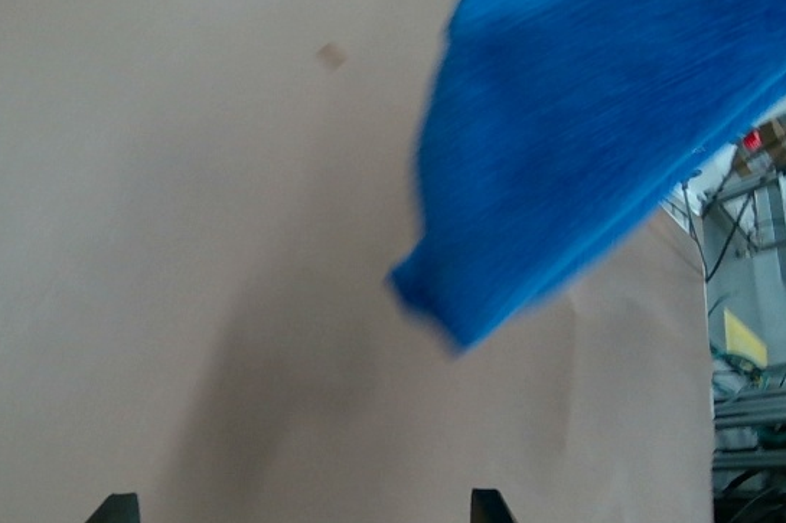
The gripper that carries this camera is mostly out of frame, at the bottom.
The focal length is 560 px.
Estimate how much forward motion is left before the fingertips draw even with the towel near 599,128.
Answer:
6.1cm
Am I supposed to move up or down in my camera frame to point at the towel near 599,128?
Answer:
up
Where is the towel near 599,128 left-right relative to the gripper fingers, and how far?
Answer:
right by 10.9cm
